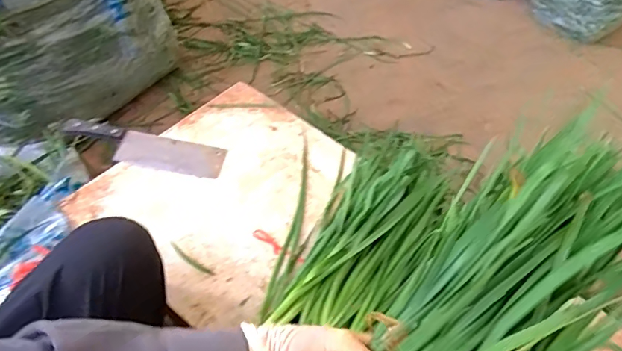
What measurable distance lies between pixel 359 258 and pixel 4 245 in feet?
1.990

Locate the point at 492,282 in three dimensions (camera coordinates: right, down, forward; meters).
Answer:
(0.146, 0.086, 0.368)

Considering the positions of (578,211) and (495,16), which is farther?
(495,16)

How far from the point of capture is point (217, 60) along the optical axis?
1.395 m

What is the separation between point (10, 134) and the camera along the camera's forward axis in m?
0.999

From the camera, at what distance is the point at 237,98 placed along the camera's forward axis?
0.863 metres

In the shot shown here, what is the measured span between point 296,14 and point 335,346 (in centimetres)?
141.2

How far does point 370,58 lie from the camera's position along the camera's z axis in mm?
1495

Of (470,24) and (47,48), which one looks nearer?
(47,48)

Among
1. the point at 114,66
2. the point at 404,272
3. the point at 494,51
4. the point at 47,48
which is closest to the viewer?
the point at 404,272

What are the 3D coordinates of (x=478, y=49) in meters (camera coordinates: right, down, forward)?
(0.589, -0.442, 1.608)

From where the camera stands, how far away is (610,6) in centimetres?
160.8

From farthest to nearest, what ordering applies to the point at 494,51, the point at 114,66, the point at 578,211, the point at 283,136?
the point at 494,51 > the point at 114,66 > the point at 283,136 > the point at 578,211

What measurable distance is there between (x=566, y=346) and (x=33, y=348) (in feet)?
1.349

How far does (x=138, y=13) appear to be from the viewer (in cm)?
106.9

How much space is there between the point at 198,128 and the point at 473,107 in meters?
0.938

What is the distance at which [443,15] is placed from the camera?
1.696 m

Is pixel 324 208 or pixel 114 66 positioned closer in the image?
pixel 324 208

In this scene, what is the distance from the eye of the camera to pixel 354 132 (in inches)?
50.37

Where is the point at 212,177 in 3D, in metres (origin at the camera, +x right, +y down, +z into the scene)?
(-0.162, 0.003, 0.749)

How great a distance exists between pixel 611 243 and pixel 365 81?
1.132m

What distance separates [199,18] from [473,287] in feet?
4.660

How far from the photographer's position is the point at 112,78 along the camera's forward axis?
1095 millimetres
